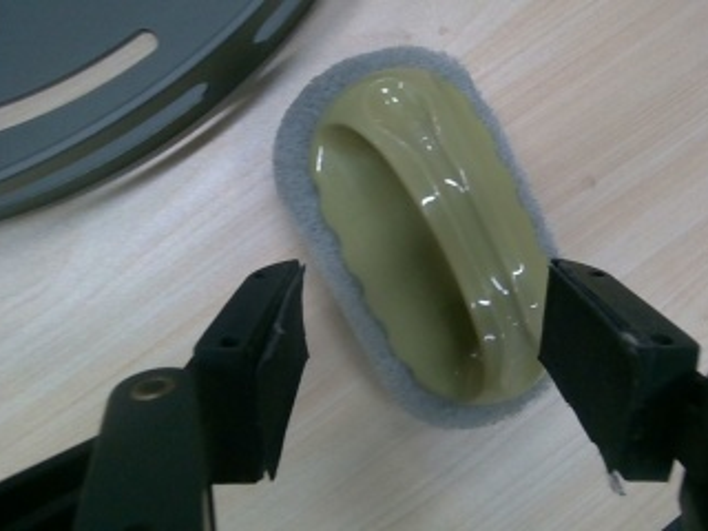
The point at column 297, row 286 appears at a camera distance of 97 millimeters.
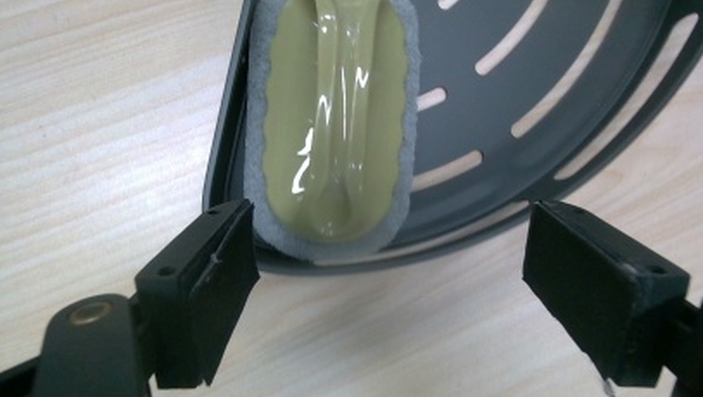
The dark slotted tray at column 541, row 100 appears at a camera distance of 211 millimeters.
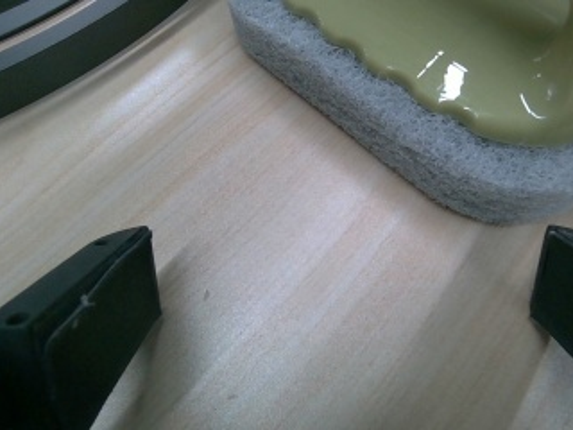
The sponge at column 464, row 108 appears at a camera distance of 91 millimeters.
